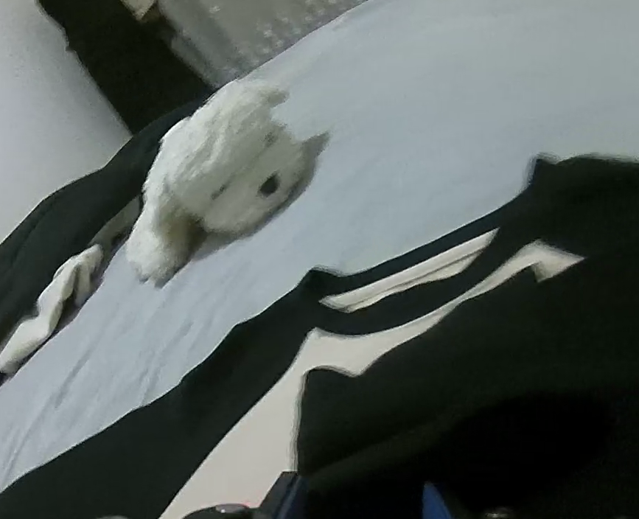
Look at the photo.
- camera range to the surface at (152,424): 341 mm
- the surface at (533,196) vs the surface at (62,27) farther: The surface at (62,27)
- the surface at (561,140) z-depth: 297 mm
- the surface at (619,120) z-depth: 275 mm
- range the surface at (561,140) to the surface at (533,196): 74 mm
- the surface at (152,424)–the surface at (29,491) distance: 184 mm
- the surface at (29,491) distance from lens: 404 mm
